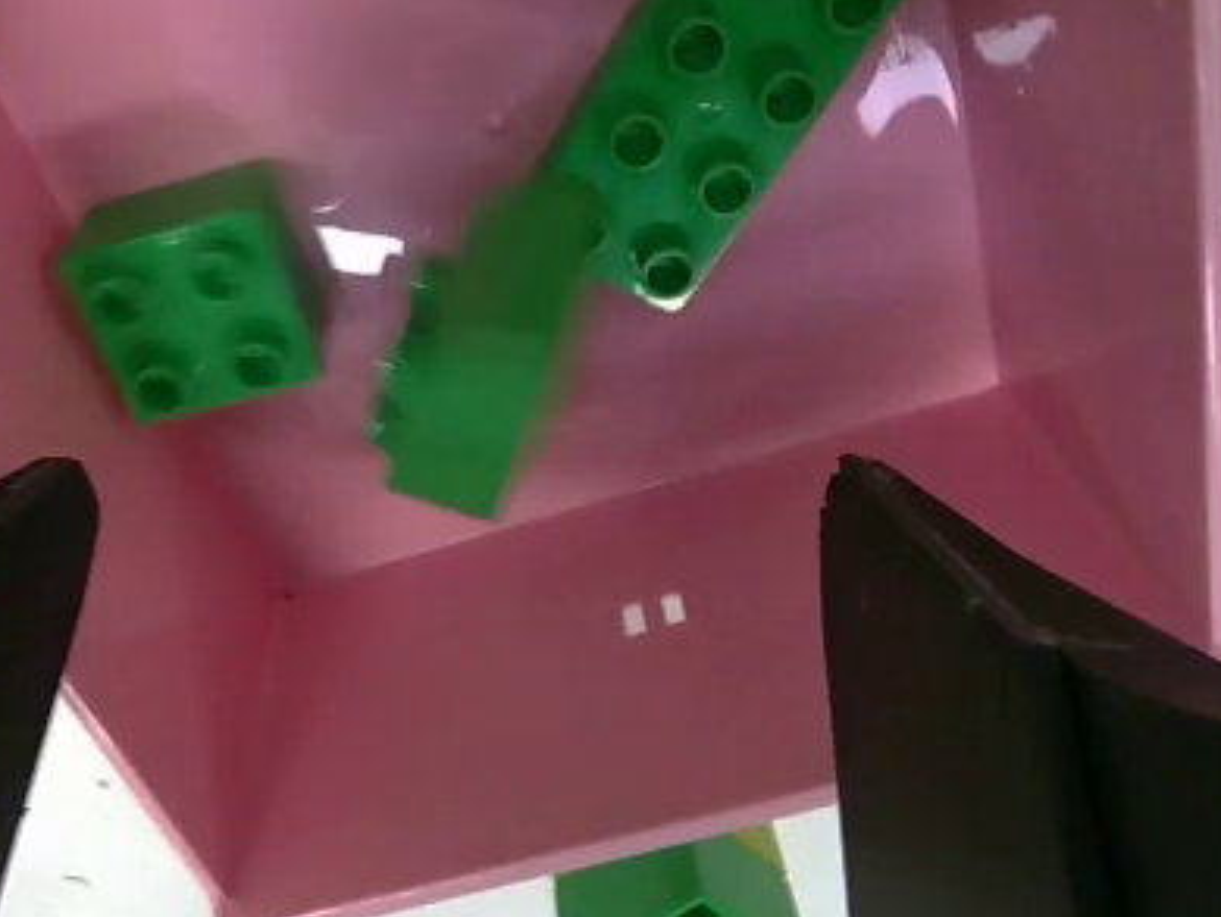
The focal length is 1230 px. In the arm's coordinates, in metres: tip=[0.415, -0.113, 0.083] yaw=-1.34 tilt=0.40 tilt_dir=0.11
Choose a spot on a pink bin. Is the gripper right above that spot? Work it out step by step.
Pink bin: pixel (649, 690)
Spot straight below the gripper: (407, 278)
Gap right in the image ≈ 0.036 m
Gap up in the image ≈ -0.051 m
Image right, in the arm's axes = (cos(yaw), sin(yaw)) = (cos(-1.34), sin(-1.34)) = (0.229, -0.973)
Image up, in the arm's axes = (-sin(yaw), cos(yaw)) = (0.973, 0.229)
Move = gap right * image right + gap up * image up = 0.036 * (0.229, -0.973) + (-0.051) * (0.973, 0.229) = (-0.041, -0.047) m
Goal = tip + move = (0.415, -0.113) + (-0.041, -0.047) = (0.374, -0.160) m
Length of the move = sqrt((-0.041)^2 + (-0.047)^2) = 0.062 m
Lined up (within 0.02 m)? 0.062 >= 0.02, so no
